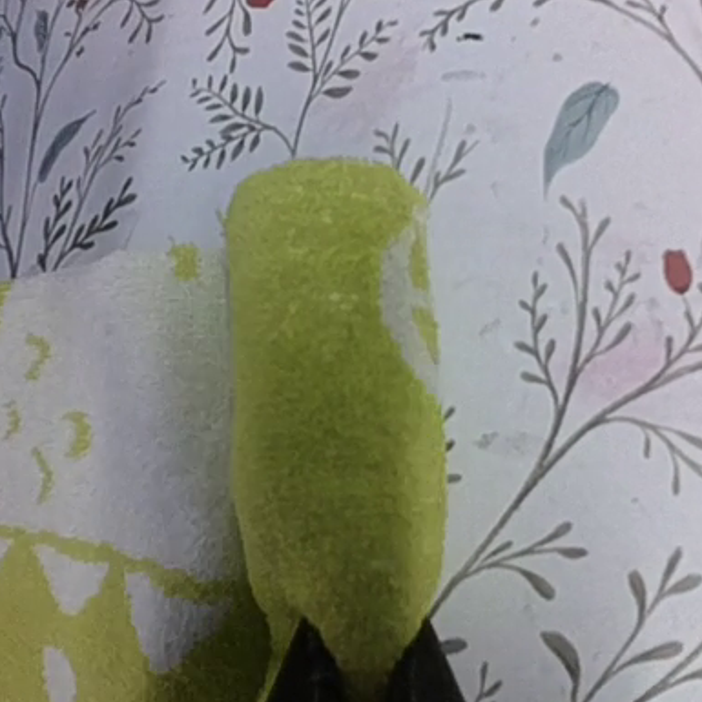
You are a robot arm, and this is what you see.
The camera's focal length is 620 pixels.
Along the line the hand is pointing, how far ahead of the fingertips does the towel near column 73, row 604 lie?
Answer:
roughly 1.6cm
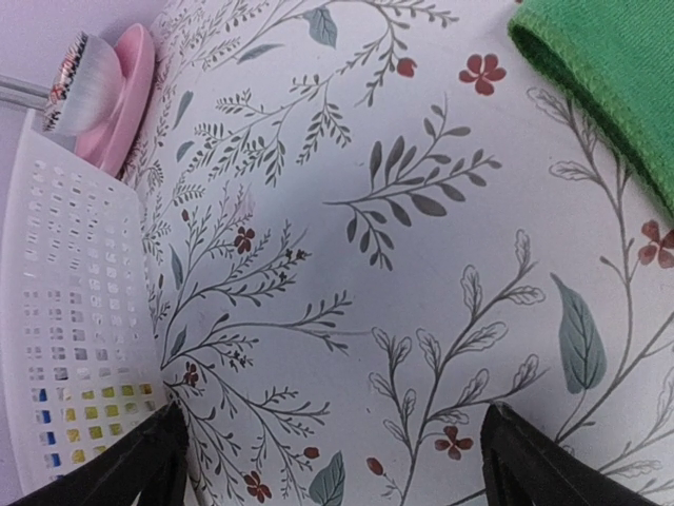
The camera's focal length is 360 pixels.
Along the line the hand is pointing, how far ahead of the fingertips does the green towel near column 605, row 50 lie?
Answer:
roughly 2.3cm
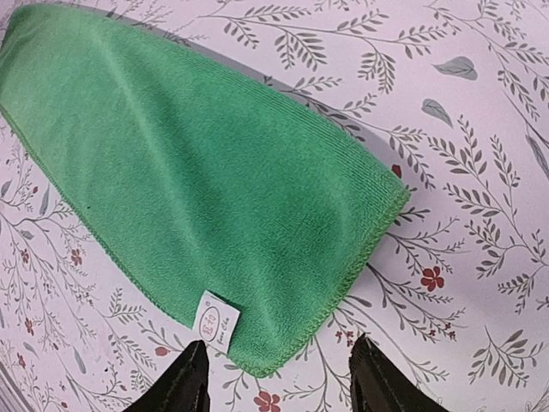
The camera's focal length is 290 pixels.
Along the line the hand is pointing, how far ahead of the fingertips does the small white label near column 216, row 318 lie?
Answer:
roughly 5.2cm
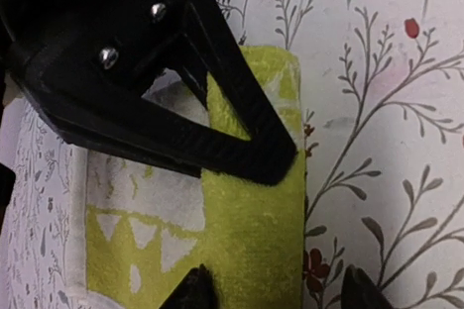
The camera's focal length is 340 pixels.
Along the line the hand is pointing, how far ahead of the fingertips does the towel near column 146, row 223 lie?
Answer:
roughly 5.5cm
